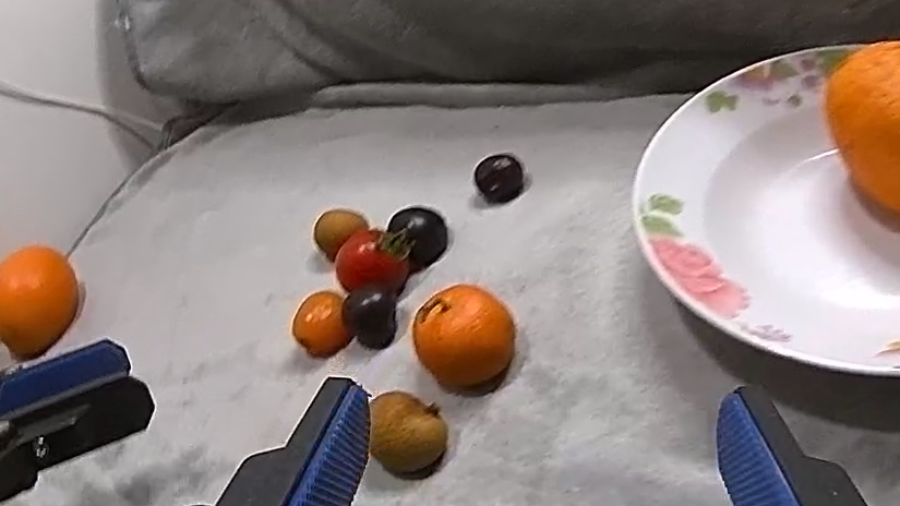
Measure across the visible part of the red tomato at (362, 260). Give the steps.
Physical span ≈ 3.2 cm
Edge pixels: (335, 261), (407, 259)
Apparent span = sqrt((407 - 335)^2 + (261 - 259)^2) = 72 px
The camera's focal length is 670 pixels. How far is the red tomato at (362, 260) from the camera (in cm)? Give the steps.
Depth = focal length * physical span / apparent span = 670 * 3.2 / 72 = 29.8 cm
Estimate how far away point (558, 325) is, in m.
0.253
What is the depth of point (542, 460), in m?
0.209
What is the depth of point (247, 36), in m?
0.459
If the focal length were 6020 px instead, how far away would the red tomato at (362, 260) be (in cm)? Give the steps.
Depth = focal length * physical span / apparent span = 6020 * 3.2 / 72 = 267.6 cm
